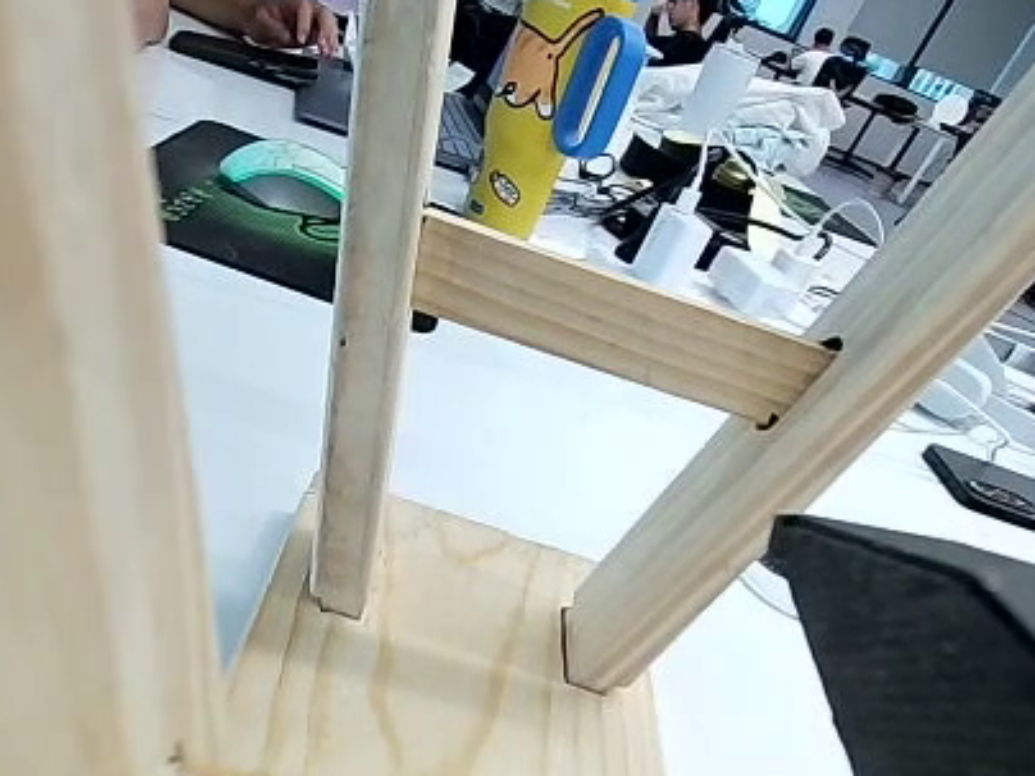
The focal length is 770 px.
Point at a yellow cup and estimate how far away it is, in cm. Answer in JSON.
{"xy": [577, 57], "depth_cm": 55.6}
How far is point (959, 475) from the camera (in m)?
0.495
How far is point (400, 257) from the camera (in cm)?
15.1
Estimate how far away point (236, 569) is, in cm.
24.5
